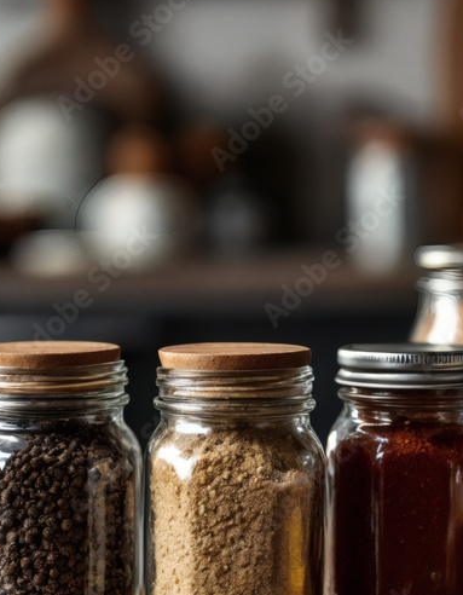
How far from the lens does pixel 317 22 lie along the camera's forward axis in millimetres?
3046

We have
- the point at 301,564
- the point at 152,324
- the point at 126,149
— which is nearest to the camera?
the point at 301,564

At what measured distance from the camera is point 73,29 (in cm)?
300

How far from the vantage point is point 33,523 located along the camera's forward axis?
0.83 m

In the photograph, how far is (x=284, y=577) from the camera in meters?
0.79

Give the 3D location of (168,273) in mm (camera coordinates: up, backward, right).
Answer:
(42, -2374, -111)

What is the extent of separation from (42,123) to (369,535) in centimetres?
220

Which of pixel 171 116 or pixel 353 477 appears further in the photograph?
pixel 171 116

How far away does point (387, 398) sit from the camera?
33.2 inches

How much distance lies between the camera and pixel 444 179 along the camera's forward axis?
9.46 feet

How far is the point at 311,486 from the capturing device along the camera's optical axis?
82cm

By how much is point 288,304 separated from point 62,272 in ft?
1.39

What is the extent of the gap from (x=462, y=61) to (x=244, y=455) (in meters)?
2.27

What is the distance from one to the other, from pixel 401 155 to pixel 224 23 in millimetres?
638

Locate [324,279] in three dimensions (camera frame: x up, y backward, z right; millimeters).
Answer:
(30, -2284, 159)

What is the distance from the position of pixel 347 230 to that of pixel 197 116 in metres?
0.44

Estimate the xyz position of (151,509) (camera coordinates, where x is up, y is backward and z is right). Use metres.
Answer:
(-0.13, -0.83, -0.05)

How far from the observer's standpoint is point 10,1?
3.07 meters

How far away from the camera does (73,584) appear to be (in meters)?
0.83

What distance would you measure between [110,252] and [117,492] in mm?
1845

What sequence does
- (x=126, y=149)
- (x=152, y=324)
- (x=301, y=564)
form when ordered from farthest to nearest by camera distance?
(x=126, y=149), (x=152, y=324), (x=301, y=564)
